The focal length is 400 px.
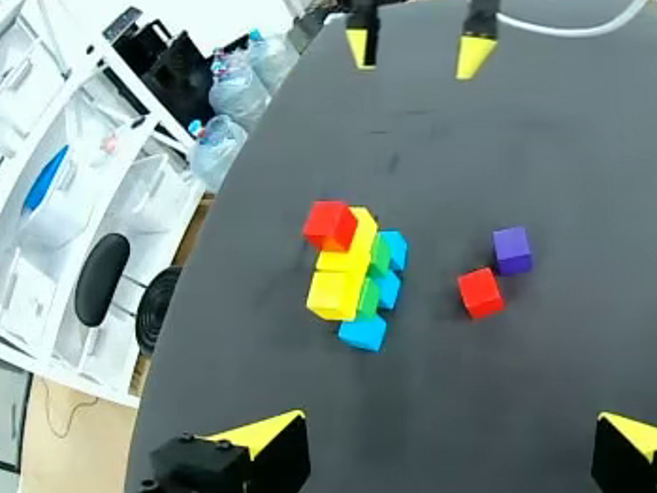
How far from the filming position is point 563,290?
0.301 metres

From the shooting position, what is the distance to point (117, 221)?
5.665 ft

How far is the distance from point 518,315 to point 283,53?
1927 millimetres

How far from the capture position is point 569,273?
0.306m

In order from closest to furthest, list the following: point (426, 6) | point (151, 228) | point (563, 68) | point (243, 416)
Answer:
point (243, 416), point (563, 68), point (426, 6), point (151, 228)

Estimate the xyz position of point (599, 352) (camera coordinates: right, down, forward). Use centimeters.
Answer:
(21.7, 8.8, 26.0)

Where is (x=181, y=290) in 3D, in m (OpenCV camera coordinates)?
(-0.218, 0.059, 0.552)

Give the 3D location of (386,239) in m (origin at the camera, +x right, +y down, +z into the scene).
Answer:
(0.056, -0.006, 0.381)

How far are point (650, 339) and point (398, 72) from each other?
0.511 meters

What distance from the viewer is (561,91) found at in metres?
0.411

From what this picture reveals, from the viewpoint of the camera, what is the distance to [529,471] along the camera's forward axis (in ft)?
0.801

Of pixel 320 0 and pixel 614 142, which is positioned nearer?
pixel 614 142

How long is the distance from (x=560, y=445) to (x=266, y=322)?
326 mm

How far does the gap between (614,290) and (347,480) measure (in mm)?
297

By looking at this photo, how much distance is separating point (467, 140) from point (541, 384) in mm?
293

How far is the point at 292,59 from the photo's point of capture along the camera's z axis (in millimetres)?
1928

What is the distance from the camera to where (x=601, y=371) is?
0.252 meters

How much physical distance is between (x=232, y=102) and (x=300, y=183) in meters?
1.460

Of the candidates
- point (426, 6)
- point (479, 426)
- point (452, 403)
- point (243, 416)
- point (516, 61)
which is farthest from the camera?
point (426, 6)

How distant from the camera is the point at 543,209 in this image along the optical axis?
1.144ft

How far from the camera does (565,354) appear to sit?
275 millimetres

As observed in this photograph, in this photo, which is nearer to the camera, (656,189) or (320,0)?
(656,189)

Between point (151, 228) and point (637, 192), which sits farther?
point (151, 228)
